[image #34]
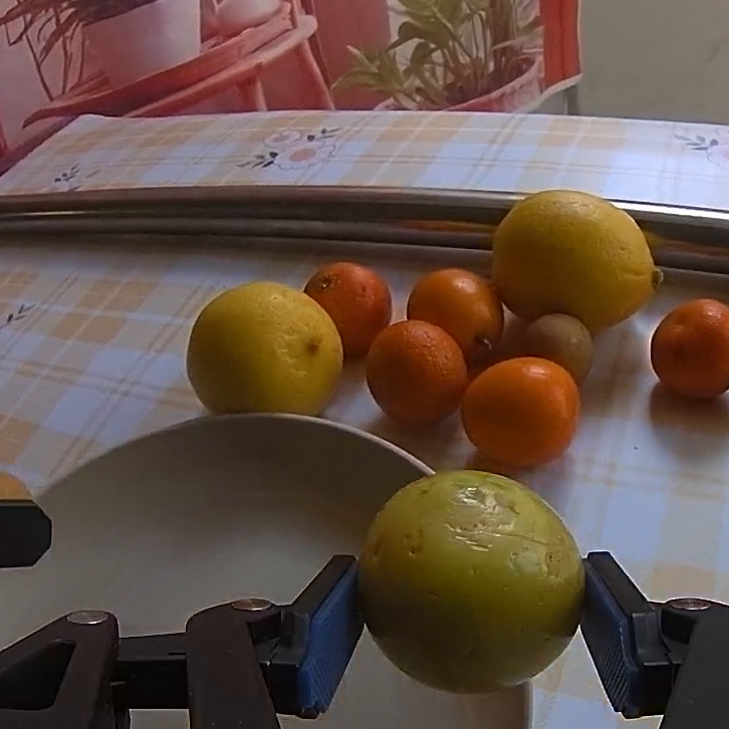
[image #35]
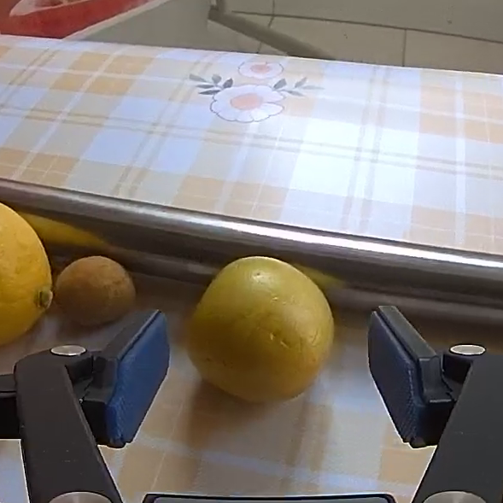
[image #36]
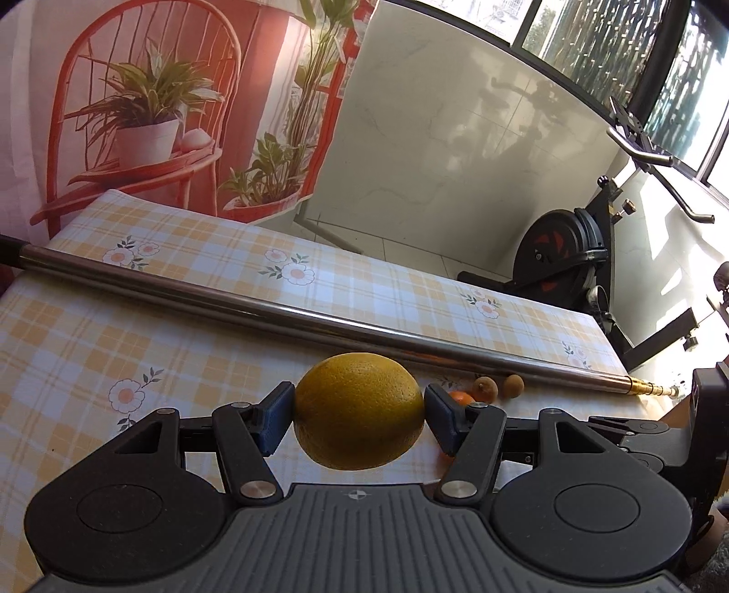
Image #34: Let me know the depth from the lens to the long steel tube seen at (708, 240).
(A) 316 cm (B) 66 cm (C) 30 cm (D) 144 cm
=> (C)
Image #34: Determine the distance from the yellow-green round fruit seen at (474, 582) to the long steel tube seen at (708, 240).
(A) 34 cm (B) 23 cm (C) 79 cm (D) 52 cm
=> (B)
